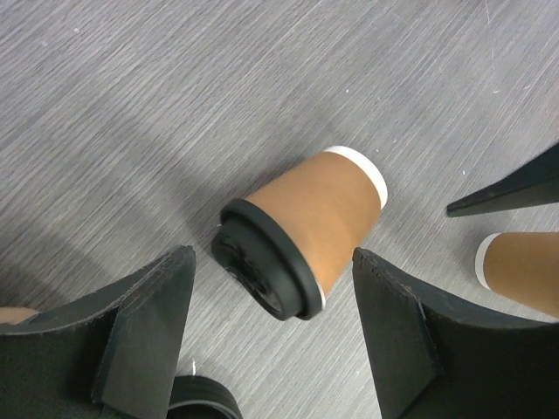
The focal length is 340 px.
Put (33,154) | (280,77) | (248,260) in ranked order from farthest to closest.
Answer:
1. (280,77)
2. (33,154)
3. (248,260)

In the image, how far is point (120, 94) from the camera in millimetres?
224

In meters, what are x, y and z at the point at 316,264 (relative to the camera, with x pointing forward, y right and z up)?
(0.190, 0.020, -0.030)

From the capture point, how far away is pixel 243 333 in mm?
265

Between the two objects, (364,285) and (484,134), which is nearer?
(364,285)

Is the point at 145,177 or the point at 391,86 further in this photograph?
the point at 391,86

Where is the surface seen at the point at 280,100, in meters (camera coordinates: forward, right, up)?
(0.266, 0.000, 0.086)

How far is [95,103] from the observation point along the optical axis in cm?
21.9

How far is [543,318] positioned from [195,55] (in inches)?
18.51

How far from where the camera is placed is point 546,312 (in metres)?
0.294

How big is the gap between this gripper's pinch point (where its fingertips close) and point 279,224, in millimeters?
39

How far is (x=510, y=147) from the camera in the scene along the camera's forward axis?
0.367m

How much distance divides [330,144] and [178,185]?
127 mm

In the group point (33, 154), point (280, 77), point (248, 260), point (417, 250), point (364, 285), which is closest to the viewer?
point (364, 285)

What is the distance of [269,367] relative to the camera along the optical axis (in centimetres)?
27.5

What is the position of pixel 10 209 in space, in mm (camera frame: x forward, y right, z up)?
(205, -163, 1)

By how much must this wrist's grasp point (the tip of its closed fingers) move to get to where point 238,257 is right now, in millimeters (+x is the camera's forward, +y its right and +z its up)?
(45, -20, -8)

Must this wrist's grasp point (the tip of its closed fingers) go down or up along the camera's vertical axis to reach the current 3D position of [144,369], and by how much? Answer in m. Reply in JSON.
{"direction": "down", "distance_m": 0.025}

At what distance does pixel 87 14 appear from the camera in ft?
0.704

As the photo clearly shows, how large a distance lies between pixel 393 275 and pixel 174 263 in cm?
7.4

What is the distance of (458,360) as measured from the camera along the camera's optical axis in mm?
64

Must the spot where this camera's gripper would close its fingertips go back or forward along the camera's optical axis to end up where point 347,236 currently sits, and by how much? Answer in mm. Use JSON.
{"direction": "forward", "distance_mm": 58}

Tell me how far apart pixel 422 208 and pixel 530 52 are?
224 millimetres

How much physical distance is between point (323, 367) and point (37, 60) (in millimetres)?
305

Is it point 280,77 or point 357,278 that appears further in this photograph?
point 280,77

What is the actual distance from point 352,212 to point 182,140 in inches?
5.01

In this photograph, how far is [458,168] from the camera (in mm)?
339
